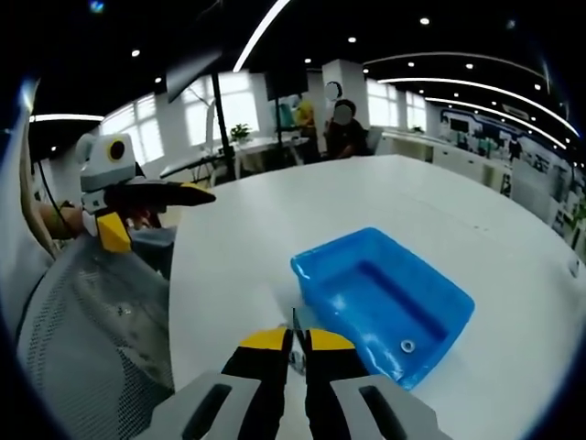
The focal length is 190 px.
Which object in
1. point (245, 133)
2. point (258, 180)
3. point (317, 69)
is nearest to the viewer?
point (258, 180)

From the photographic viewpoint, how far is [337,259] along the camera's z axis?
234 mm

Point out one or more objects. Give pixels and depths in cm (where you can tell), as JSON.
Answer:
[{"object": "container", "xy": [385, 297], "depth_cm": 20.4}, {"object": "tweezers", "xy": [295, 321]}]

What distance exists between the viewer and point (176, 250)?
329mm

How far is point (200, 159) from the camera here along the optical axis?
0.68 m

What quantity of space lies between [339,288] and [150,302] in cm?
26.5

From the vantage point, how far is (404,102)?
418.1 centimetres

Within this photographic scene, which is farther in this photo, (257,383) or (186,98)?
(186,98)

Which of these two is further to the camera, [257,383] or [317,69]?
[317,69]

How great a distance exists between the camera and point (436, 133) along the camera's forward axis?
4710mm

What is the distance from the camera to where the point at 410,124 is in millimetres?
4593

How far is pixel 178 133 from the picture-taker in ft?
10.29

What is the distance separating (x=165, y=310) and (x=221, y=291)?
0.10 meters

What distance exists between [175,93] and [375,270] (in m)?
1.12

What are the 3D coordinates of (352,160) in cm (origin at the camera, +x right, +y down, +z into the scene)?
(26.4, -34.3, 82.4)

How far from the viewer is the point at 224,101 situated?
10.551 feet

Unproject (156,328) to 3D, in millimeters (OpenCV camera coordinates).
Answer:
(-191, 127, 190)

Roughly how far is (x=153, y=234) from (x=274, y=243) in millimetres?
631
